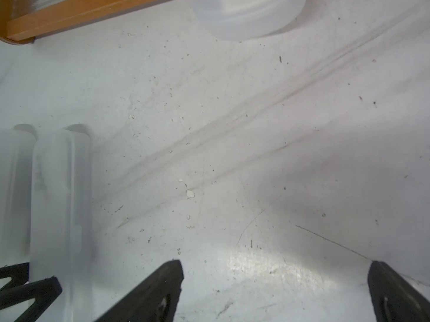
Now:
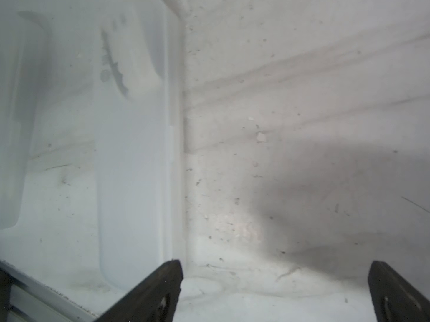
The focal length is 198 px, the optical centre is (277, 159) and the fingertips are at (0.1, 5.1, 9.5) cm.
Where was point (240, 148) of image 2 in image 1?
[176, 205]
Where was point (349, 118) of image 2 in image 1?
[248, 167]
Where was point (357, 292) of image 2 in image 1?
[279, 318]
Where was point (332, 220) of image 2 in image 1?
[250, 255]
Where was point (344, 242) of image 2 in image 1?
[261, 272]
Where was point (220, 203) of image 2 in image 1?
[167, 255]
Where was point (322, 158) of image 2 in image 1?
[234, 203]
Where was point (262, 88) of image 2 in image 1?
[185, 154]
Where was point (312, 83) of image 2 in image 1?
[219, 144]
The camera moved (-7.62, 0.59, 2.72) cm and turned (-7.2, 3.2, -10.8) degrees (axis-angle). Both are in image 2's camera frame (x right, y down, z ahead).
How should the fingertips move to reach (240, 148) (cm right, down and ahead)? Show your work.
In image 1: (176, 205)
Lens distortion: small
Corrected for the turn = (176, 205) rotated by (7.2, -3.2, 10.8) degrees = (159, 160)
Disparity in x = 159 − 240 = -81 px
Pixels from centre = 159 − 277 = -118 px
Depth = (focal length × move right − pixels from centre × move ahead) ÷ disparity = (198 × (-7.62) − (-118) × 2.72) ÷ (-81) = (-1508.76 − (-320.96)) ÷ (-81) = -1187.8 ÷ (-81) = 14.7 cm
Right of the camera = (x − centre x) × depth ÷ focal length = (240 − 277) × 14.7 ÷ 198 = -2.7 cm
Down from the camera = (y − centre y) × depth ÷ focal length = (148 − 159) × 14.7 ÷ 198 = -0.8 cm
Offset = (right, down, depth) − fingertips = (-2.7, -0.8, 14.7) − (0.1, 5.1, 9.5) = (-2.8, -5.9, 5.2) cm
Would the fingertips close on that exact spot? no
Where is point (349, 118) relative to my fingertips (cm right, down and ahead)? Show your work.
In image 1: (248, 167)
Lens distortion: small
Corrected for the turn = (248, 167) rotated by (7.2, -3.2, 10.8) degrees = (238, 135)
Disparity in x = 238 − 349 = -111 px
Pixels from centre = 238 − 277 = -39 px
Depth = (focal length × move right − pixels from centre × move ahead) ÷ disparity = (198 × (-7.62) − (-39) × 2.72) ÷ (-111) = (-1508.76 − (-106.08)) ÷ (-111) = -1402.68 ÷ (-111) = 12.6 cm
Right of the camera ≈ 4.6 cm
Down from the camera ≈ -2.4 cm
Offset = (right, down, depth) − fingertips = (4.6, -2.4, 12.6) − (0.1, 5.1, 9.5) = (4.5, -7.5, 3.1) cm
Would the fingertips close on that exact spot? no
